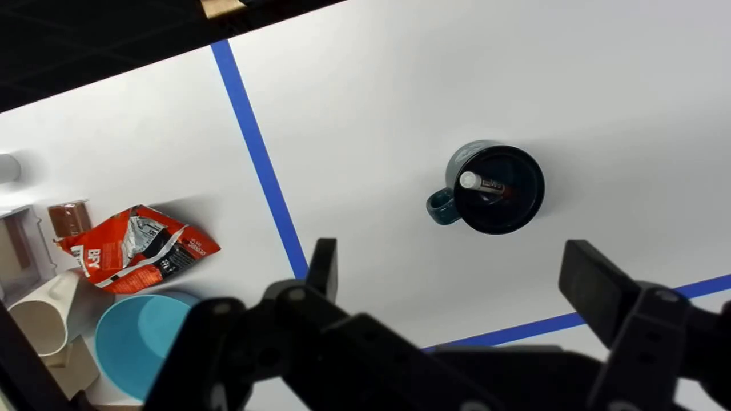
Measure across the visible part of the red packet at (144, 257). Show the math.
Real size ≈ 10.5 cm
Edges: (123, 211), (156, 284)
Size in the image = √((156 − 123)² + (284 − 211)²) = 80 px
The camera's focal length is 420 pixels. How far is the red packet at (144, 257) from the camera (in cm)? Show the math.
Depth = focal length × real size / size in the image = 420 × 10.5 / 80 = 55.1 cm
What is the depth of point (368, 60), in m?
0.523
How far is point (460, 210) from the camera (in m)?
0.478
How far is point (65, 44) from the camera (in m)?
1.365
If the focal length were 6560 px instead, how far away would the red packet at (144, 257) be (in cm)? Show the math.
Depth = focal length × real size / size in the image = 6560 × 10.5 / 80 = 861.0 cm
